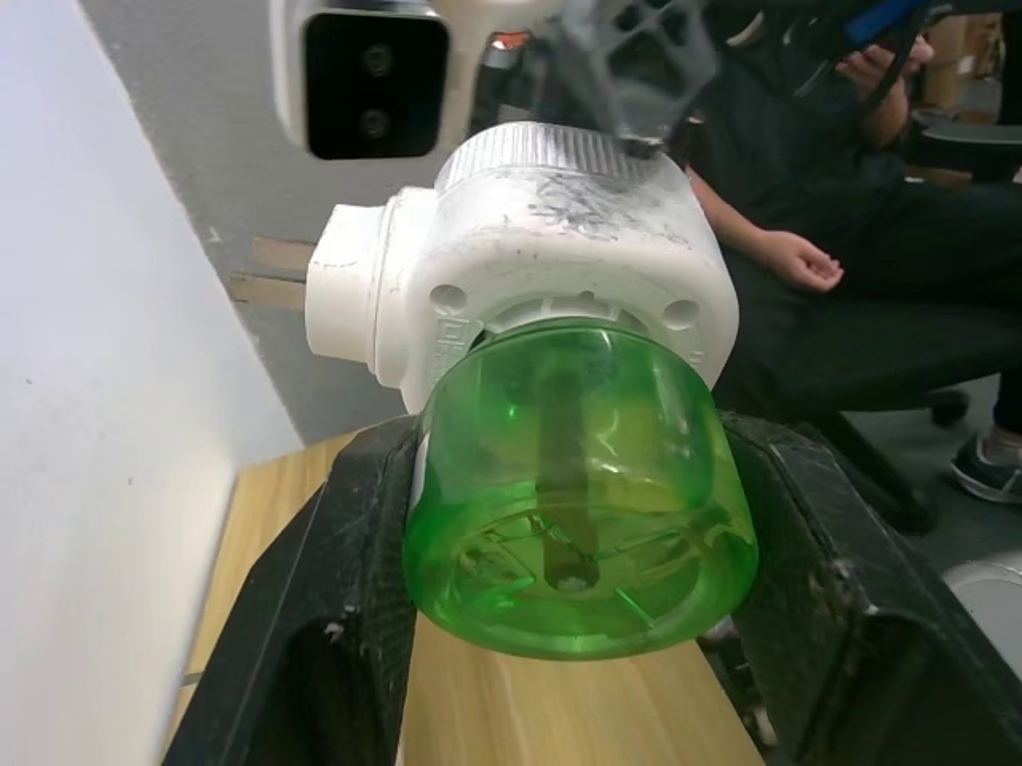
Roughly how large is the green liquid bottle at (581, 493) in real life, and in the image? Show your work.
True size ≈ 4.5 cm
Edges: (581, 319), (581, 658)
Apparent size = 658 − 319 = 339 px
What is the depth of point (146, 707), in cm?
34.5
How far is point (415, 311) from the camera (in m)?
0.095
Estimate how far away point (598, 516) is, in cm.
6.8
